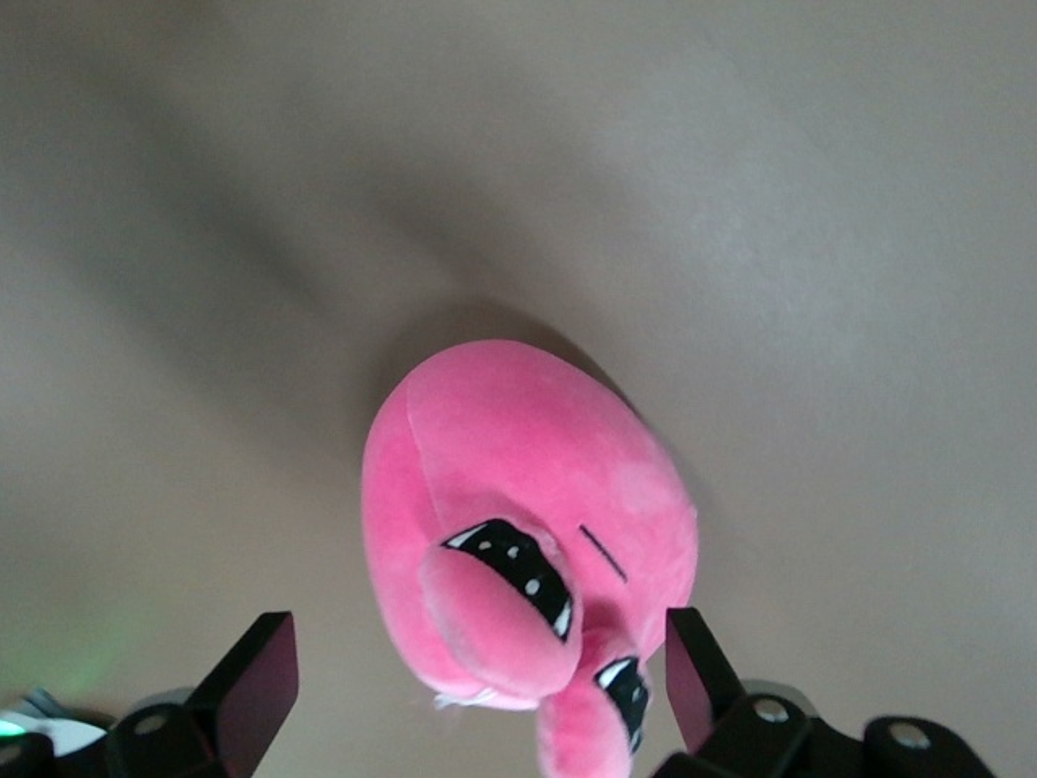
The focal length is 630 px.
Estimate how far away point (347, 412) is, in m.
0.381
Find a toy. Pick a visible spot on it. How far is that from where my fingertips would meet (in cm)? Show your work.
Where the fingertips would meet: at (481, 620), depth ≈ 16.4 cm
Toy: at (530, 535), depth ≈ 23.1 cm
Forward = object depth - fingertip depth = 23.1 - 16.4 = 6.7 cm
Right of the fingertips ≈ 1.4 cm
Down from the fingertips ≈ -0.7 cm
Distance = sqrt(forward^2 + right^2 + down^2) = sqrt(6.7^2 + 1.4^2 + (-0.7)^2) = 6.9 cm
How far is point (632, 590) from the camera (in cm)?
26.2
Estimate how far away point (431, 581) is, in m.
0.207
